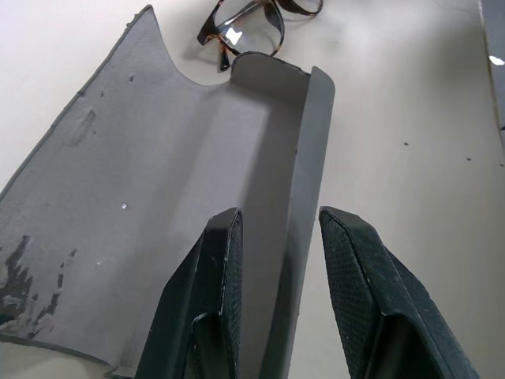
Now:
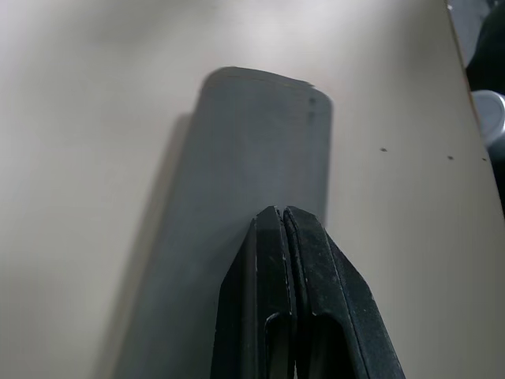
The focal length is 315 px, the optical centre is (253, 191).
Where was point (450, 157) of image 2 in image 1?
[470, 163]
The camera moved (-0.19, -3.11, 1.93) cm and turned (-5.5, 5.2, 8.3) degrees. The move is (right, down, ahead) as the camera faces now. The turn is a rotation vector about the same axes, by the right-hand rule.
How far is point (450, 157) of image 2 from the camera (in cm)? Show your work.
Same point in image 1: (470, 163)
Lens distortion: small
With the camera's turn undone = (470, 163) rotated by (5.5, -5.2, -8.3) degrees = (426, 107)
Shift in y = 107 − 157 = -50 px
Pixels from centre = 107 − 191 = -84 px
Depth = (focal length × move down − pixels from centre × move ahead) / shift = (315 × (-3.11) − (-84) × 1.93) / (-50) = (-979.65 − (-162.12)) / (-50) = -817.53 / (-50) = 16.4 cm
